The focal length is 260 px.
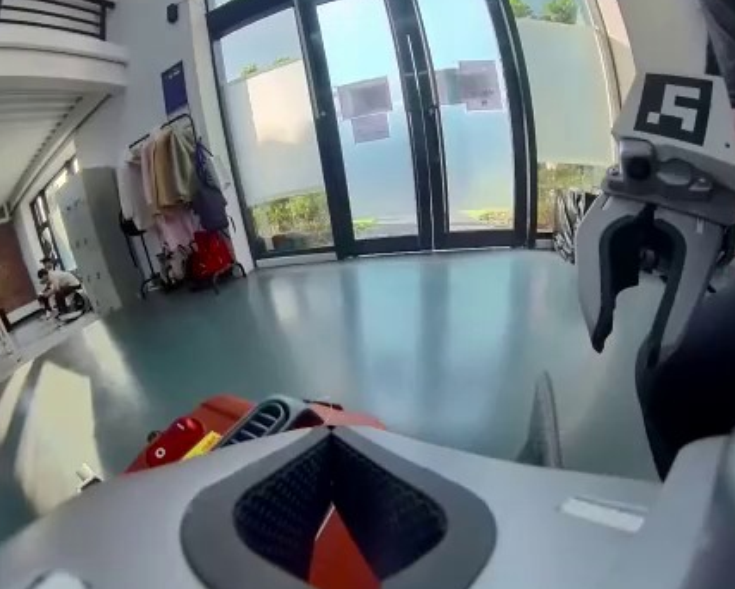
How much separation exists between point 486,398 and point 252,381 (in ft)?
2.61

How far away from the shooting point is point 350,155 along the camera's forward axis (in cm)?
207.2

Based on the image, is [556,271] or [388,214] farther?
[388,214]

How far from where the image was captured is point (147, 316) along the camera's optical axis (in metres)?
1.61

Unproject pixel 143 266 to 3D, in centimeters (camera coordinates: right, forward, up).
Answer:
(-239.3, 219.3, 32.7)

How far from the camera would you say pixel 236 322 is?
135.4cm

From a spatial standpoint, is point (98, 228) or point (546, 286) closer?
point (546, 286)

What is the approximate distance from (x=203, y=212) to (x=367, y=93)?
5.438 ft

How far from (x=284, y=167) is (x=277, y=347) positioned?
1.82 meters

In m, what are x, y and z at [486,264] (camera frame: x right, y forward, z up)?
(0.867, 1.843, 0.220)

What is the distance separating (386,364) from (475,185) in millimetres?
1788

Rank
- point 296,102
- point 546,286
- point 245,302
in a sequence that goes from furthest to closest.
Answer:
point 296,102
point 245,302
point 546,286

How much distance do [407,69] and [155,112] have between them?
2355 mm

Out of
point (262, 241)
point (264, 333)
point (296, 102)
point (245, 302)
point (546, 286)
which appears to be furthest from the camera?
point (262, 241)

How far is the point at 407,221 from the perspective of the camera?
2229 millimetres

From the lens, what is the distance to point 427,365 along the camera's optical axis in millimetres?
902

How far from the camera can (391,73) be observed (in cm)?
175.2

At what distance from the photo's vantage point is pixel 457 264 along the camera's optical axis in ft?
6.26

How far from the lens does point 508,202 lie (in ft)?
6.65

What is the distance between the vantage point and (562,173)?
1.84 meters

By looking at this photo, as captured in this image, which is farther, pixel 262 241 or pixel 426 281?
pixel 262 241

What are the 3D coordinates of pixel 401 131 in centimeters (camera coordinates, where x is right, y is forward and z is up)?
(30.7, 194.0, 132.2)

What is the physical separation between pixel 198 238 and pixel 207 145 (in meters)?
0.85
